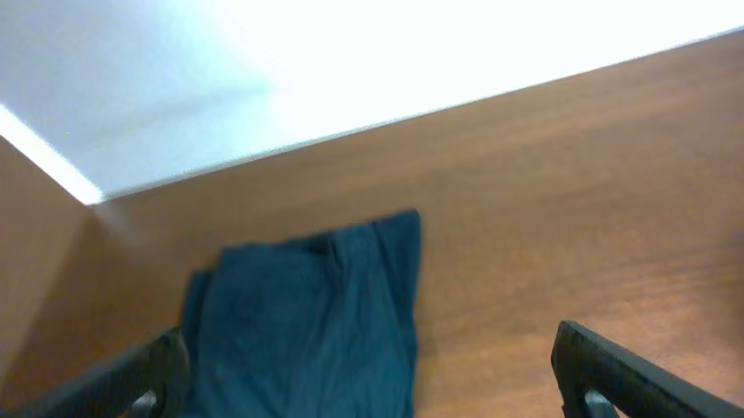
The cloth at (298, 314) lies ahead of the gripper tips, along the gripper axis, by 25.3 cm.
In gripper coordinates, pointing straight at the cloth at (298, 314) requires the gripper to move down.
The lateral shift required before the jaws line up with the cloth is 8.2 cm to the left.
